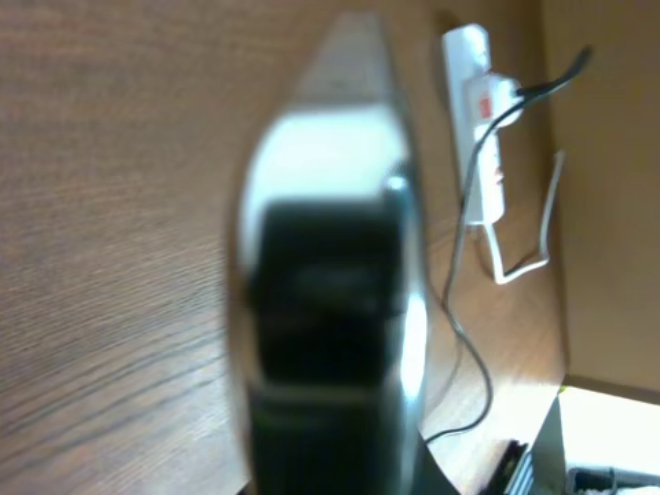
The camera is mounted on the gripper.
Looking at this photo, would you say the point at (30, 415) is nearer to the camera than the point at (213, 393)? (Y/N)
Y.

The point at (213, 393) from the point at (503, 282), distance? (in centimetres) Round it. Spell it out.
Forty-three centimetres.

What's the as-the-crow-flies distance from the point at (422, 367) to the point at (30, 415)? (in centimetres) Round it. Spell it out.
Thirty-one centimetres.

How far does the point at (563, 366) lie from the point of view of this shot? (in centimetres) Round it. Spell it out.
Eighty centimetres.

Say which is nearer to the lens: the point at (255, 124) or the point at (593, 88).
The point at (255, 124).

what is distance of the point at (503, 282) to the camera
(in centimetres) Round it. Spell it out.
Fifty-six centimetres.

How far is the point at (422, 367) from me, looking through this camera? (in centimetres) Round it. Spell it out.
Forty-one centimetres.

